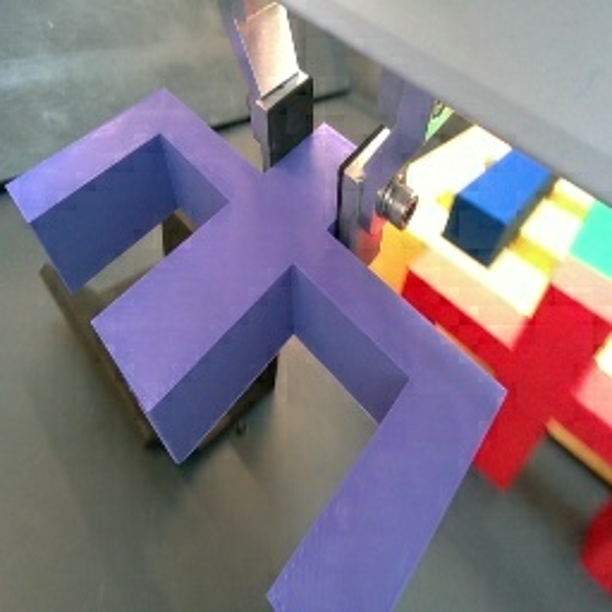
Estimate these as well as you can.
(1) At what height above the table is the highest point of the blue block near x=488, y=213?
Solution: 0.081 m
